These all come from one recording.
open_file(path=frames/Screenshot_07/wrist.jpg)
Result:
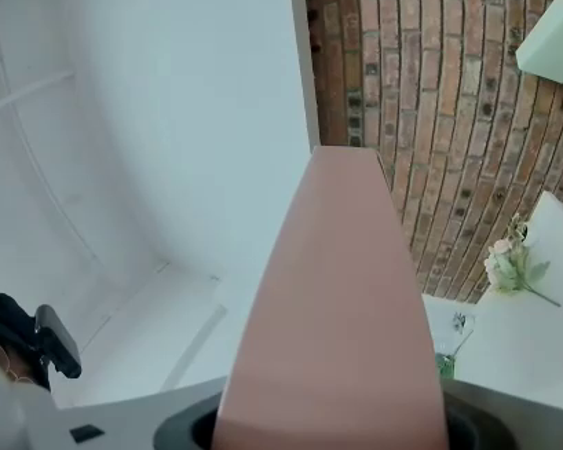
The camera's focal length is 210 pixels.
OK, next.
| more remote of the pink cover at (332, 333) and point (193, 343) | point (193, 343) |
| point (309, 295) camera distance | 9 cm |
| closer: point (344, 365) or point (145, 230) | point (344, 365) |
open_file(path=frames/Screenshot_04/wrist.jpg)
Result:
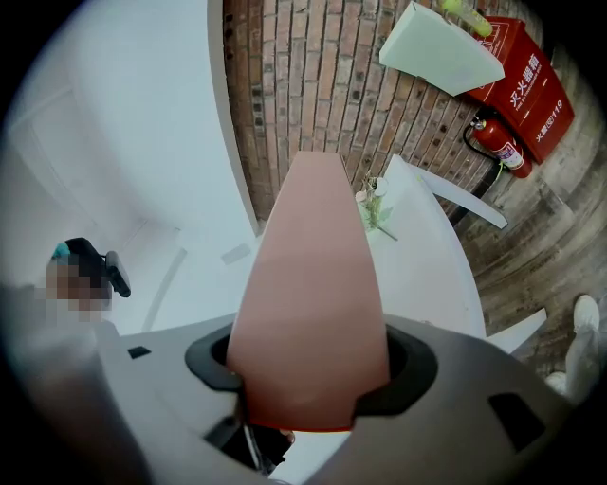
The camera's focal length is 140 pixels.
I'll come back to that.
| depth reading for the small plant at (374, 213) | 48 cm |
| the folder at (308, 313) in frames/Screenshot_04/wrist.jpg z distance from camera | 7 cm |
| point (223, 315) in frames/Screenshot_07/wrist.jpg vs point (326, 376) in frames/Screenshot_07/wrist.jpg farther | point (223, 315) in frames/Screenshot_07/wrist.jpg |
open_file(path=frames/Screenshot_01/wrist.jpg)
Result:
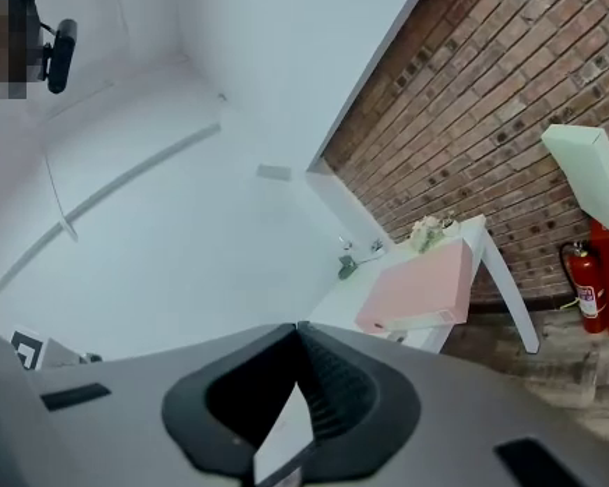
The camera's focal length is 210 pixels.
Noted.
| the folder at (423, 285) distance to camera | 51 cm |
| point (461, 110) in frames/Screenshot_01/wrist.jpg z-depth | 60 cm |
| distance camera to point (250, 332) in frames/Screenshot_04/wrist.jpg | 6 cm |
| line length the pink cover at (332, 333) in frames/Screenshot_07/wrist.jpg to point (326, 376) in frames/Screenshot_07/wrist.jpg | 2 cm |
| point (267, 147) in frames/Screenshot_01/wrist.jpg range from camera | 135 cm |
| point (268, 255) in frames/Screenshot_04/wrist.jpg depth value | 9 cm |
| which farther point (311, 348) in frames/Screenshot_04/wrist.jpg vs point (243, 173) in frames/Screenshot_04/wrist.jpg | point (243, 173) in frames/Screenshot_04/wrist.jpg |
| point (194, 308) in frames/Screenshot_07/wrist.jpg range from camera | 140 cm |
